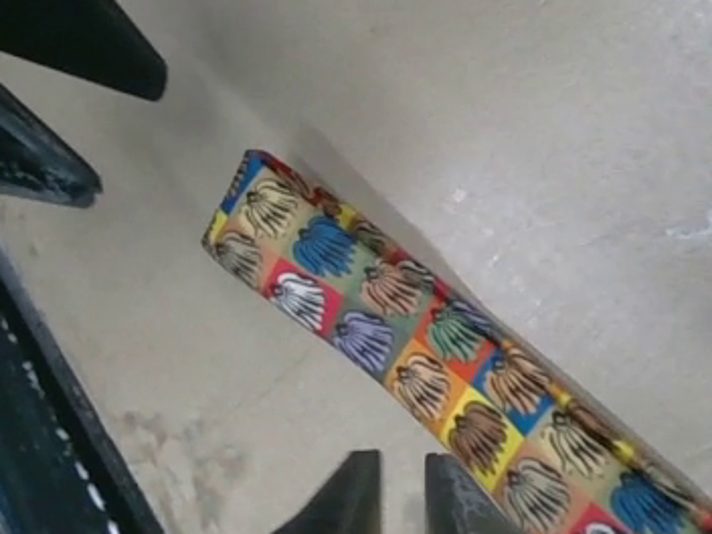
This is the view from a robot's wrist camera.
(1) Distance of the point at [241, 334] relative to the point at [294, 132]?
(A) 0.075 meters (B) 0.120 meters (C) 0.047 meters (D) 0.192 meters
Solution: (A)
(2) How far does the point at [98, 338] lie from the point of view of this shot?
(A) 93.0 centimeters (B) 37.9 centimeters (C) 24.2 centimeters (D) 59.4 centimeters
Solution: (B)
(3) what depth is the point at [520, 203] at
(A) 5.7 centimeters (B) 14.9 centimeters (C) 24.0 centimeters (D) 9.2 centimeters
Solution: (C)
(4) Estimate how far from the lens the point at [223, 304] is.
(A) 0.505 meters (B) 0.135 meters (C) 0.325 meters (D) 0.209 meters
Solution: (C)
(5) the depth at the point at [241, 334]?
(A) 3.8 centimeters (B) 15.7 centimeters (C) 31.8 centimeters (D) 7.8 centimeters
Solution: (C)
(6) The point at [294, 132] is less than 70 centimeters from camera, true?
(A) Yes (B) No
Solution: (A)
